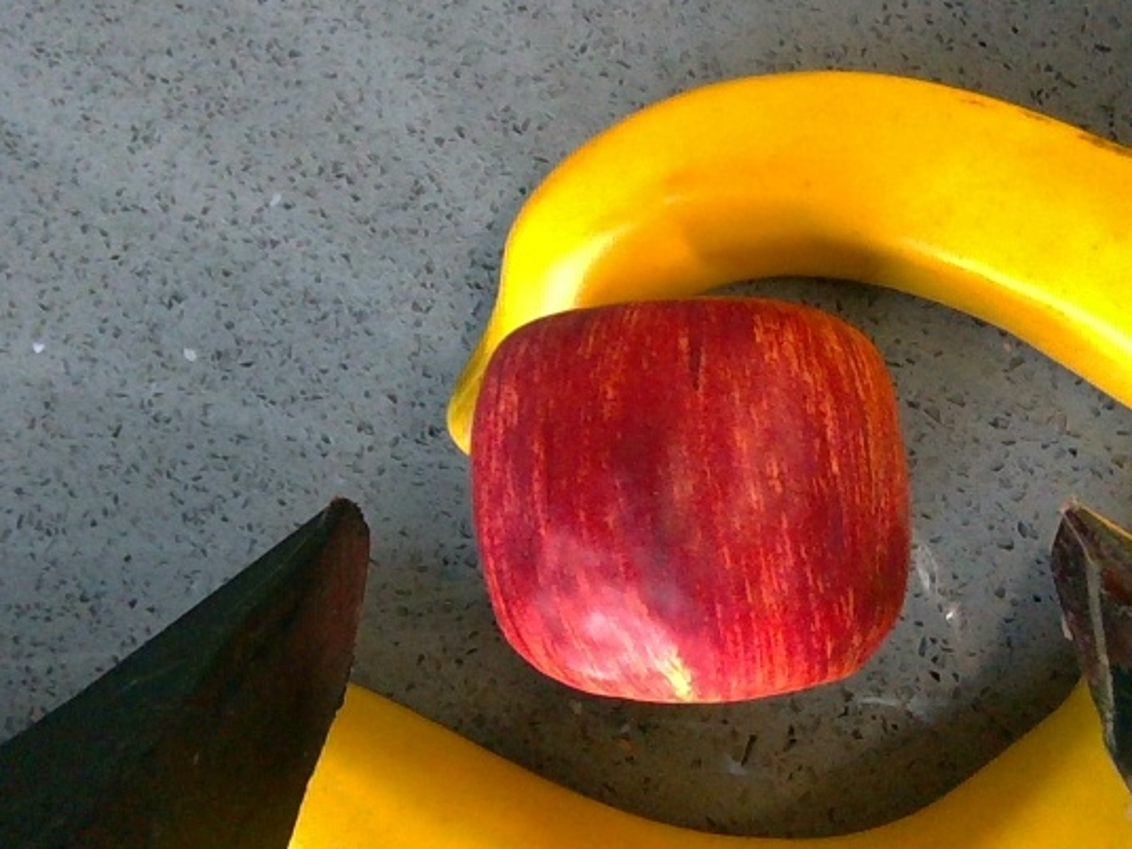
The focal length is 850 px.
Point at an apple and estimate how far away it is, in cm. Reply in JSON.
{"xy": [689, 463], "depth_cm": 10.9}
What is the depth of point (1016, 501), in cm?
16.5
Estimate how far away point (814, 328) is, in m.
0.119
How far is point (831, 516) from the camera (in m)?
0.112
